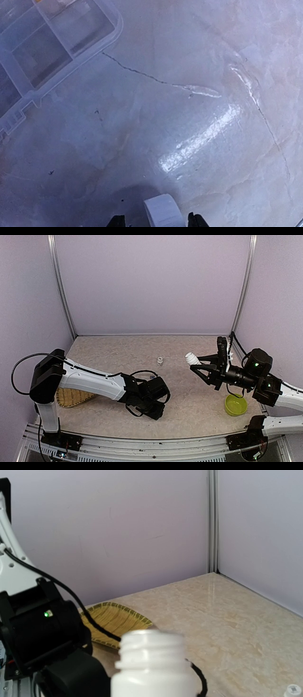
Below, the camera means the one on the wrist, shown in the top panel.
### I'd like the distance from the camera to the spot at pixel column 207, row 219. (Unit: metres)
0.111 metres

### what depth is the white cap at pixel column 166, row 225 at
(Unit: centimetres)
8.4 centimetres

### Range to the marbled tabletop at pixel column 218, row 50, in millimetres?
106 millimetres

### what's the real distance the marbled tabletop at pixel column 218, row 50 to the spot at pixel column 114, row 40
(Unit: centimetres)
5.5 centimetres

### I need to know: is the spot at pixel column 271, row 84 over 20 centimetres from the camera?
No

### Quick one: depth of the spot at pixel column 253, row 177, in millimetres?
115 millimetres

